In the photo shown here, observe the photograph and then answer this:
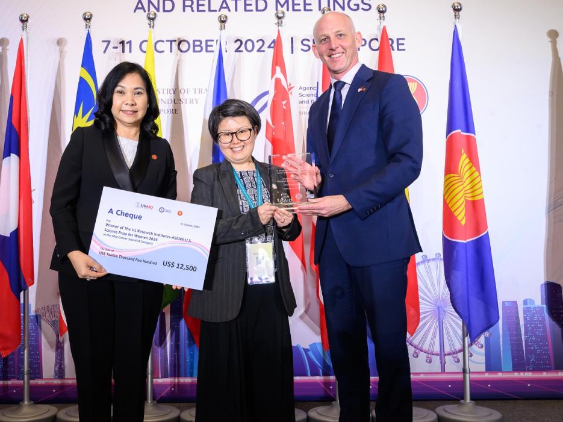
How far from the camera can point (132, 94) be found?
222 centimetres

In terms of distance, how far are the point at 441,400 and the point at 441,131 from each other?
1766mm

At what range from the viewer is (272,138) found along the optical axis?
3.55 metres

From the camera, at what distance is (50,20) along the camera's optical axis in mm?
3805

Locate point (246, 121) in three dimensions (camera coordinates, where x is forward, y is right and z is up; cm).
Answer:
(221, -14, 35)

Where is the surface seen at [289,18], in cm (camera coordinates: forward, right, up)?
(393, 5, 132)

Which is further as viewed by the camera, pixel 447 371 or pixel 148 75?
pixel 447 371

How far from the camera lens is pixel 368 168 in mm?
2270

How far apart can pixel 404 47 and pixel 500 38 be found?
66 centimetres

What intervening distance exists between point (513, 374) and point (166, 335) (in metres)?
2.29

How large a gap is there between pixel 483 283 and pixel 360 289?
1387mm

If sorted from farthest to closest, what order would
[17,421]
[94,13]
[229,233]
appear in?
[94,13] > [17,421] > [229,233]

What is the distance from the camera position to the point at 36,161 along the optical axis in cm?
373

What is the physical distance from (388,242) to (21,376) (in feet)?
9.06

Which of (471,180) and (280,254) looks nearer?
(280,254)

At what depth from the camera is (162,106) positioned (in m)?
3.83

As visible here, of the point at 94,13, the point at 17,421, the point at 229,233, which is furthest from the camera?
the point at 94,13

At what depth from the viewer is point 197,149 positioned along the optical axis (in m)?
3.83

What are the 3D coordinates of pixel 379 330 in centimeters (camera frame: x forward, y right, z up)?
(221, 37, -45)

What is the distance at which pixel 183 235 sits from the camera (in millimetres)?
2045

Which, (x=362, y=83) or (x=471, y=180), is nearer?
(x=362, y=83)

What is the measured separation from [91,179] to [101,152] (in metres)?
0.11

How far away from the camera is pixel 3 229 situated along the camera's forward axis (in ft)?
10.9
